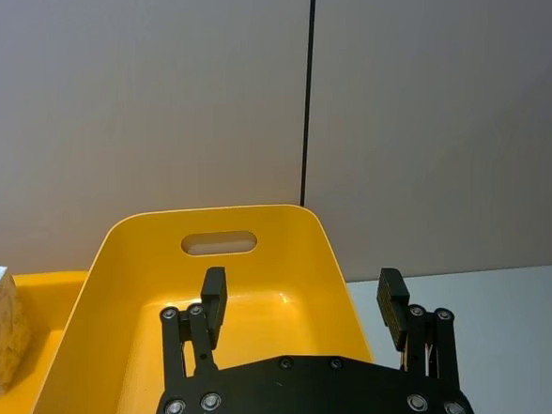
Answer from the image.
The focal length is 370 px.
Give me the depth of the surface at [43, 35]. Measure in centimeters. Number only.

27.3

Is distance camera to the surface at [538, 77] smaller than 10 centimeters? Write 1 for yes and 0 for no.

0

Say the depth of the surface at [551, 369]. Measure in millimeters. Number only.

358

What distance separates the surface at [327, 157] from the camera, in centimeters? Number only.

35.6

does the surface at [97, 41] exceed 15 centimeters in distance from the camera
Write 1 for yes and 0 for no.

1

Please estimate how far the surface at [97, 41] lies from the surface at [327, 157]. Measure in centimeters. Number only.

21.5

